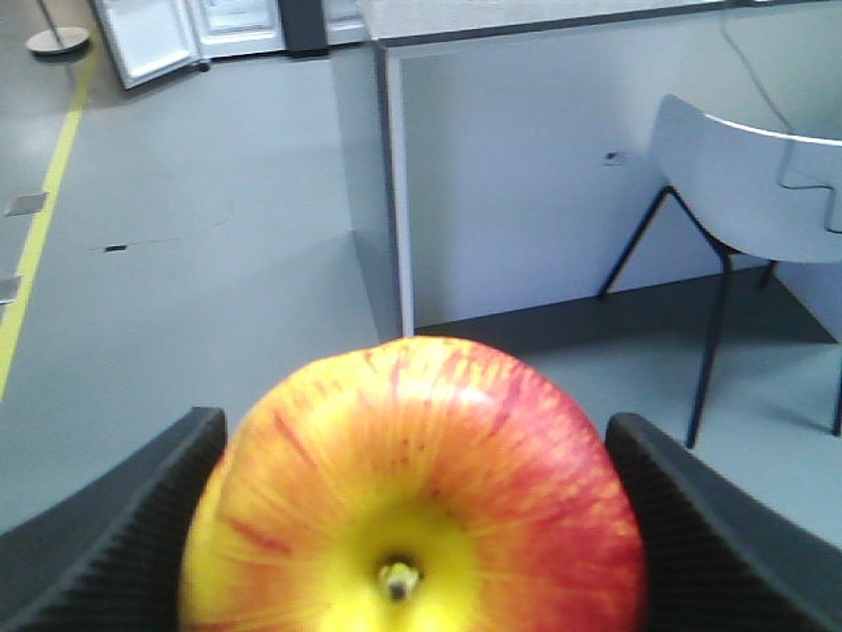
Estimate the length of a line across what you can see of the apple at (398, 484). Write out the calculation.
True size ~ 6.2 cm
Edges: (207, 484), (620, 484)
Size in the image = 620 - 207 = 413 px
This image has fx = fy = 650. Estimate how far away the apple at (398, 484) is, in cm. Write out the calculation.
Distance from the camera = focal length * true size / size in the image = 650 * 6.2 / 413 = 9.8 cm
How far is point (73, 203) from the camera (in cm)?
222.4
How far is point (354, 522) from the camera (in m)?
0.091
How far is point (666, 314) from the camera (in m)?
1.785
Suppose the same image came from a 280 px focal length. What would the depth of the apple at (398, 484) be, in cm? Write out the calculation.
Distance from the camera = focal length * true size / size in the image = 280 * 6.2 / 413 = 4.2 cm
